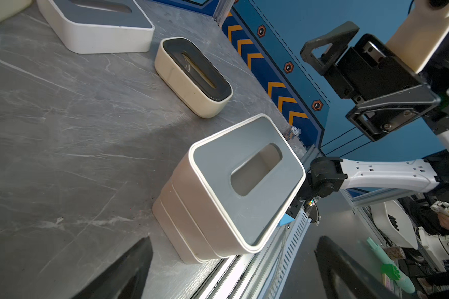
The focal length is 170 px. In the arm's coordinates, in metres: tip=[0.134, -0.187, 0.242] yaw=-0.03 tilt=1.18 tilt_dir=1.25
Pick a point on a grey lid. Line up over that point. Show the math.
Grey lid: pixel (221, 155)
Where the gripper would land: (145, 267)
Offset right in the image ~ 0.019 m
Offset up in the image ~ 0.096 m
Image right, in the arm's axes = (cos(yaw), sin(yaw)) = (cos(-0.03), sin(-0.03)) = (1.000, -0.030)
Image up, in the arm's axes = (-sin(yaw), cos(yaw)) = (0.030, 1.000)
Move = offset right * image right + offset up * image up = 0.019 * (1.000, -0.030) + 0.096 * (0.030, 1.000) = (0.022, 0.095) m
Goal = tip + move = (0.134, -0.187) + (0.022, 0.095) = (0.156, -0.092) m
Distance to move = sqrt(0.022**2 + 0.095**2) = 0.098 m
Lined up before moving (within 0.02 m)? 0.098 >= 0.02, so no
